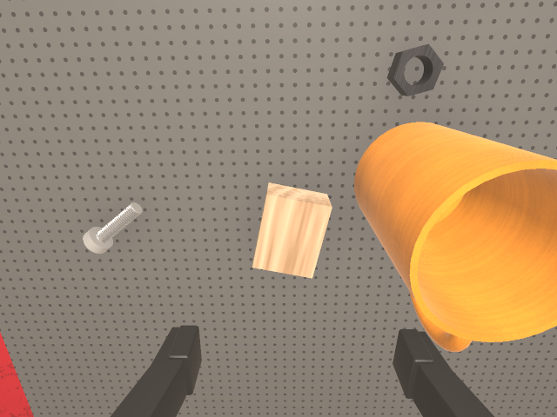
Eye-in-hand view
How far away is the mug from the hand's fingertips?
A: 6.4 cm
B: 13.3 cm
B

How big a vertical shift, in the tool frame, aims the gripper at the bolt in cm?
up 0.4 cm

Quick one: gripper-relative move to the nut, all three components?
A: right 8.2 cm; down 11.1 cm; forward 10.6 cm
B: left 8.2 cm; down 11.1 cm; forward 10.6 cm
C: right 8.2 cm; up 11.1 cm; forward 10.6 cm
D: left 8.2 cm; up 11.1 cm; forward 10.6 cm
C

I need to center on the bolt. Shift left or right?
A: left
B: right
A

